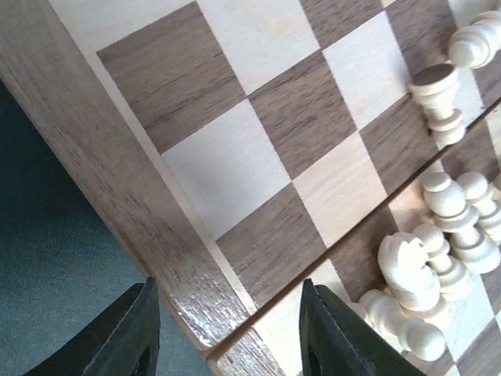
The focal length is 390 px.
To aim at the small cream wooden pawn at (419, 336), where should the TCP go, across and up or down? Answer in a sentence. -> 59 mm to the right and 28 mm down should do it.
